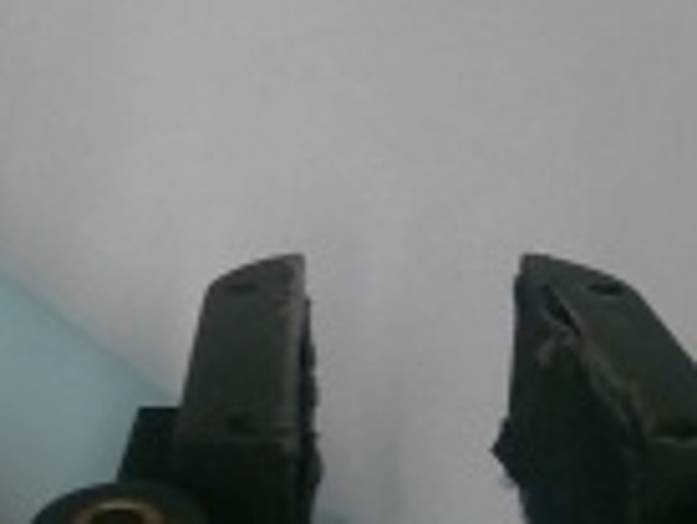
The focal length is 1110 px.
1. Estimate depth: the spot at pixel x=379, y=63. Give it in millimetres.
That's 169 millimetres.
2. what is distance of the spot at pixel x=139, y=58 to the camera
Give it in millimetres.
167 millimetres from the camera.
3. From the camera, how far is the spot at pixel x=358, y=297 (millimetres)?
About 154 millimetres from the camera.
